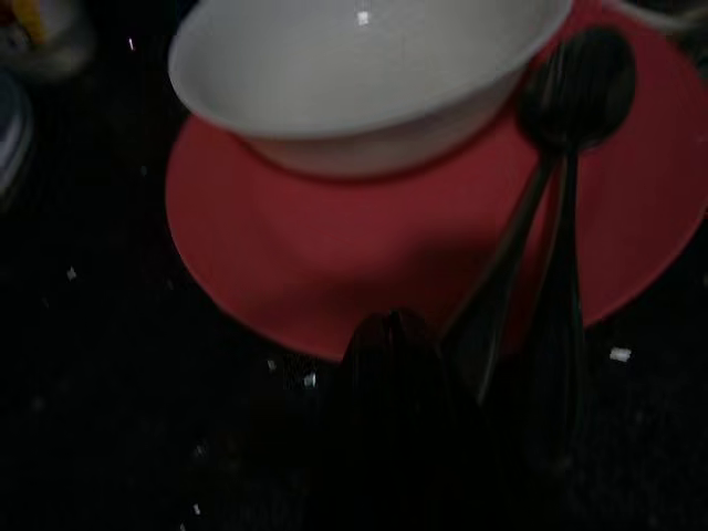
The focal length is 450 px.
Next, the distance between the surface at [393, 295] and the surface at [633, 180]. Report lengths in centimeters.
9.6 cm
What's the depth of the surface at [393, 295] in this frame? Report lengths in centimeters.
16.1 cm
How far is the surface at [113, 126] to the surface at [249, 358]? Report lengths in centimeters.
18.7 cm
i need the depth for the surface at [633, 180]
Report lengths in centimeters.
16.2 cm
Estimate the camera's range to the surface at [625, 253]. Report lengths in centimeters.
14.6 cm
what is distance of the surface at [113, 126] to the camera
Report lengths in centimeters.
26.6 cm
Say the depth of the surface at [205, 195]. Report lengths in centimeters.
19.6 cm
